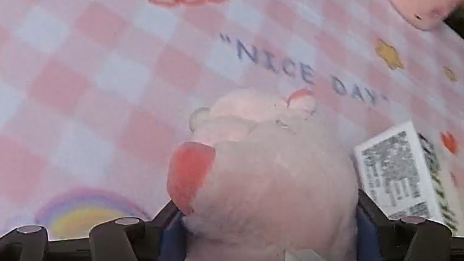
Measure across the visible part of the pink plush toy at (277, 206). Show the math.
Physical span ≈ 5.1 cm
Opposite edges: (175, 204), (354, 208)
Span in pixels = √((354 − 175)² + (208 − 204)²) = 179 px
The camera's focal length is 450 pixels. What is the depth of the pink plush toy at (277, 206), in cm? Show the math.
Depth = focal length × physical span / span in pixels = 450 × 5.1 / 179 = 12.8 cm
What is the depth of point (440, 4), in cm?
46.5
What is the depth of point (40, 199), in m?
0.177
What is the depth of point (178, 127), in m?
0.242
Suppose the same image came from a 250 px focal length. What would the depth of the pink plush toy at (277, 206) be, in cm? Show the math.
Depth = focal length × physical span / span in pixels = 250 × 5.1 / 179 = 7.1 cm
